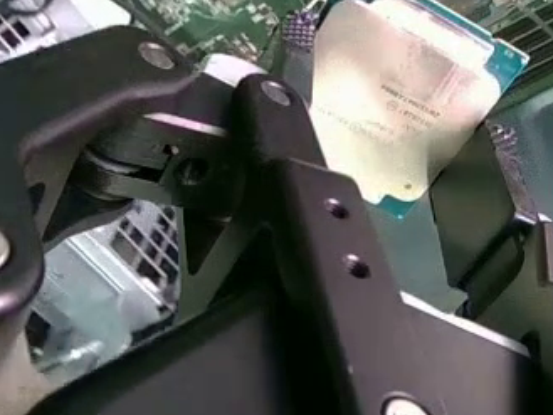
proximity winner the spot at (545, 180) vs the spot at (185, 84) ... The spot at (185, 84)
the spot at (76, 19) depth estimate ... 39.5 cm
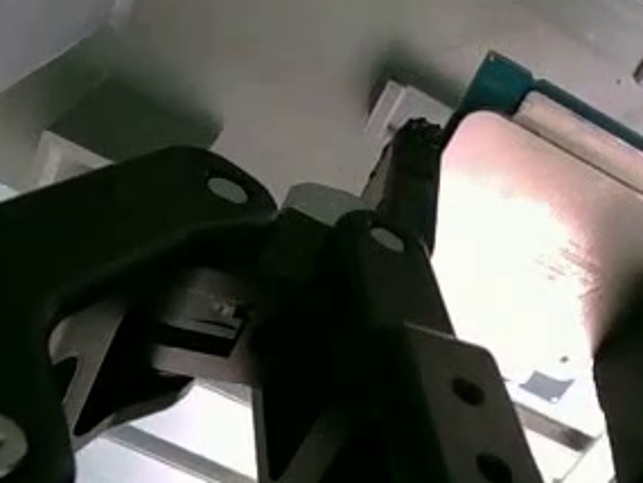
proximity winner the spot at (571, 199) vs the spot at (143, 77) ... The spot at (571, 199)
the spot at (425, 357) depth estimate ... 8.7 cm
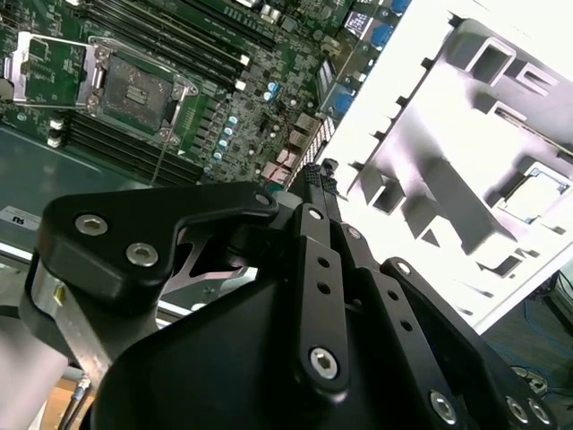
proximity winner the spot at (431, 97) vs the spot at (481, 339) ... The spot at (481, 339)
the spot at (530, 100) depth estimate ... 33.9 cm
